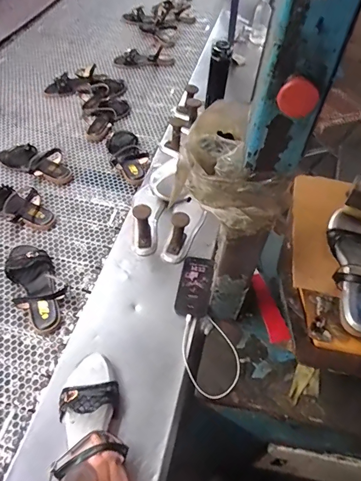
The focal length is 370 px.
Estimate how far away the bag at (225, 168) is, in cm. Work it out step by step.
Opposite edges: (234, 101), (234, 235)
Real span ≈ 20.8 cm
Span in pixels = 235 - 101 = 134 px
Depth = focal length × real span / span in pixels = 370 × 20.8 / 134 = 57.4 cm
